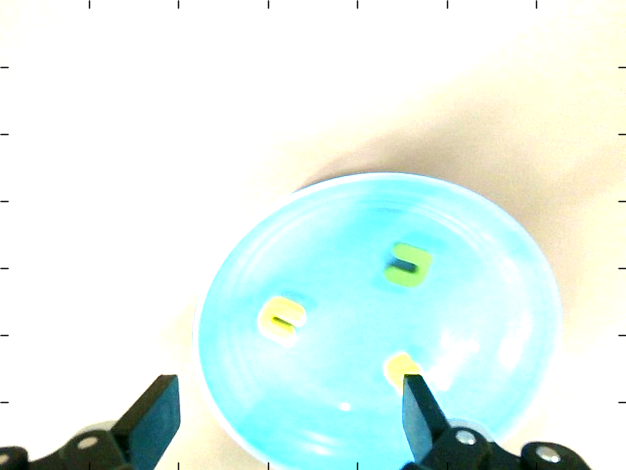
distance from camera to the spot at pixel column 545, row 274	19.2 cm
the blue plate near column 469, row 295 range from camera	21.5 cm
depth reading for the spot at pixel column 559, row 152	20.1 cm
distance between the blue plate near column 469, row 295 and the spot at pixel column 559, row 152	9.0 cm
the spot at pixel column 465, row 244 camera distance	20.2 cm
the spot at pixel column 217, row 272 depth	19.2 cm
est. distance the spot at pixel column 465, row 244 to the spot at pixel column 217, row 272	13.1 cm
